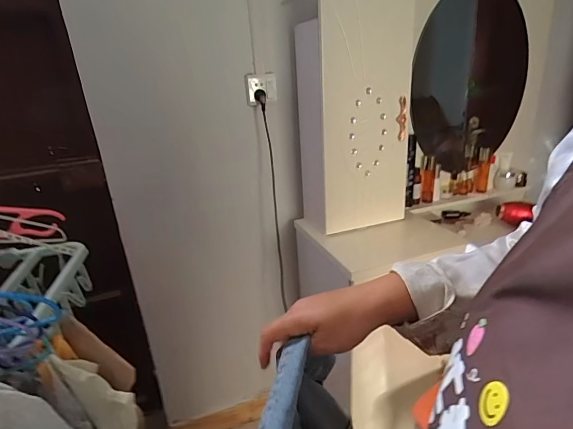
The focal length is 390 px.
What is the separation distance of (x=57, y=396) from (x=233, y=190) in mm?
852

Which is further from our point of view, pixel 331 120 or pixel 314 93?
pixel 314 93

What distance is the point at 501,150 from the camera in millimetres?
1377

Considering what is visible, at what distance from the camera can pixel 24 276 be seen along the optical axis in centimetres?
68.8

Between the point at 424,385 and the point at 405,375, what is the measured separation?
6.7cm

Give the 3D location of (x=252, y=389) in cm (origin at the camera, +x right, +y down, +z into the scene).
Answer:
(-12.9, 66.4, 146.0)

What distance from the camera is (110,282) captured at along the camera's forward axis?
56.50 inches

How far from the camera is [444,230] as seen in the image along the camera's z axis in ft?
4.082

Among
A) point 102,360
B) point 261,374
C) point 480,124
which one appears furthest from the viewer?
point 480,124

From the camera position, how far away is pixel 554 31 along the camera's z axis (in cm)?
131.4

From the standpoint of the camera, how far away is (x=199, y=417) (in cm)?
138.4

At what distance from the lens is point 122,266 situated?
1422 millimetres

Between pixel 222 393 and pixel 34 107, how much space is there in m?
1.133

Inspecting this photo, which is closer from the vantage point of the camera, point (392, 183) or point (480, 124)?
point (392, 183)

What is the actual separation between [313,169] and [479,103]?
879 millimetres

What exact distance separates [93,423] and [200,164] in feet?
2.584

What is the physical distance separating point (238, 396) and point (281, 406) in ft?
4.064

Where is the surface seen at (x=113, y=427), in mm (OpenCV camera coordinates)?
(-255, 314, 569)

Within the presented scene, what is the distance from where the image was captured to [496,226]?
128.0 cm

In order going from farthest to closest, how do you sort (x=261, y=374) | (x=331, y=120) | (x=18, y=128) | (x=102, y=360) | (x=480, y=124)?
1. (x=480, y=124)
2. (x=261, y=374)
3. (x=18, y=128)
4. (x=331, y=120)
5. (x=102, y=360)

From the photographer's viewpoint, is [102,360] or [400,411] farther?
[400,411]

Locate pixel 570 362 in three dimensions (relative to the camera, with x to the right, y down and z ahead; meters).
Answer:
(0.127, 0.066, 0.173)

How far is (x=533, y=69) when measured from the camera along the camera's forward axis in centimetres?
133.9
